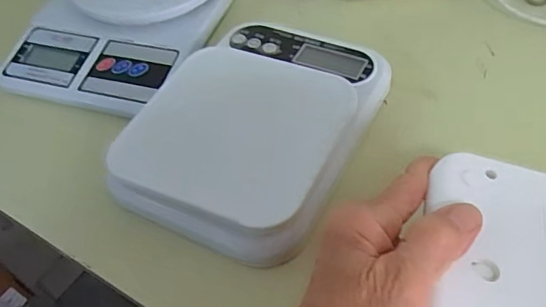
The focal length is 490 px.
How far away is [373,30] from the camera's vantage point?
422 millimetres

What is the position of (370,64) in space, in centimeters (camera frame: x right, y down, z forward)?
(7.4, -6.7, 37.0)

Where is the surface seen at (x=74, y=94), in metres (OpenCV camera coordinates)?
(-0.160, -0.047, 0.400)

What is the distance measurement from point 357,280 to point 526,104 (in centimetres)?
23.7

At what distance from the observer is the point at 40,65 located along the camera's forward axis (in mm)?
420

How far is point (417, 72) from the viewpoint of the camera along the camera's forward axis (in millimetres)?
384

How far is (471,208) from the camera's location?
0.229 meters

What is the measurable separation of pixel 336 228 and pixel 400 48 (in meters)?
0.228

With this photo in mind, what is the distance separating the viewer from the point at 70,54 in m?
0.418

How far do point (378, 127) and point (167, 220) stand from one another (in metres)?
0.160

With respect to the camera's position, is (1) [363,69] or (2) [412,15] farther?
(2) [412,15]

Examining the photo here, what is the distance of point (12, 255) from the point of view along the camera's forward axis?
38.64 inches

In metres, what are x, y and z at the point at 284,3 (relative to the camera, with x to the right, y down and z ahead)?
(0.011, -0.140, 0.459)

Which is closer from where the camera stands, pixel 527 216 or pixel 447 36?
pixel 527 216

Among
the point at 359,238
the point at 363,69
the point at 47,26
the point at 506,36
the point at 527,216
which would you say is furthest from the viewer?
the point at 47,26

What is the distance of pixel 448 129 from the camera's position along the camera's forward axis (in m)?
0.349

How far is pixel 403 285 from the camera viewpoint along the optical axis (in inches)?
7.85

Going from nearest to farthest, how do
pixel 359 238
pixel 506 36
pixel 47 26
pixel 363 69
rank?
pixel 359 238 → pixel 363 69 → pixel 506 36 → pixel 47 26

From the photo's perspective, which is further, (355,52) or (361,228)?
(355,52)

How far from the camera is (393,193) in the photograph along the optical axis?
244 mm

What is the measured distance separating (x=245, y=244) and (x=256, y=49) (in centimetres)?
17.4

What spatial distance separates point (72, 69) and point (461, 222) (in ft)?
1.081

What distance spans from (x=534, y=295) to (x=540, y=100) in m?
0.192
